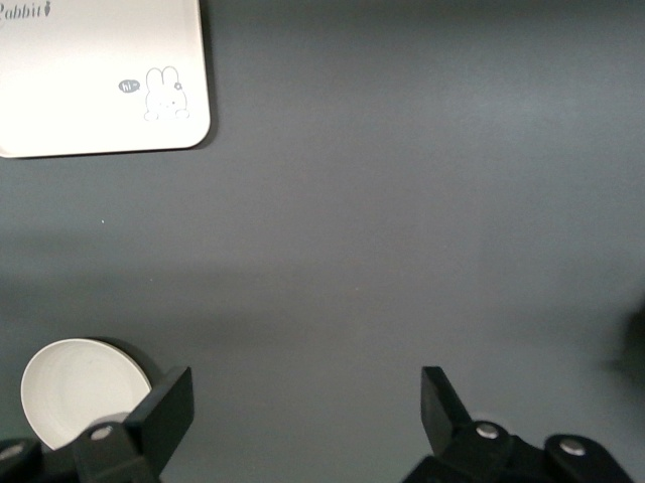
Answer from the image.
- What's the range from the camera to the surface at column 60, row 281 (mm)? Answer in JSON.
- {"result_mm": 545}
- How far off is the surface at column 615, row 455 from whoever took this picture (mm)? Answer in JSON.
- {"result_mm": 531}
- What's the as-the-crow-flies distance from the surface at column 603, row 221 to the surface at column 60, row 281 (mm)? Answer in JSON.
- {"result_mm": 720}
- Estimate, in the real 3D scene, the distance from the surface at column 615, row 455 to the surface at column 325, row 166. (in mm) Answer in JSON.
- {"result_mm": 557}
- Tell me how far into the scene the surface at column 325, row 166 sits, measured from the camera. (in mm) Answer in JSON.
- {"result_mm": 485}
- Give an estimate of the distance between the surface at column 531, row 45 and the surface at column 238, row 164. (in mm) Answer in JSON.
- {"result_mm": 371}
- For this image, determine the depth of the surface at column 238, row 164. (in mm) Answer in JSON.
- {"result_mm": 493}
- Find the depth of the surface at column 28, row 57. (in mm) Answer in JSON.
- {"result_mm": 488}
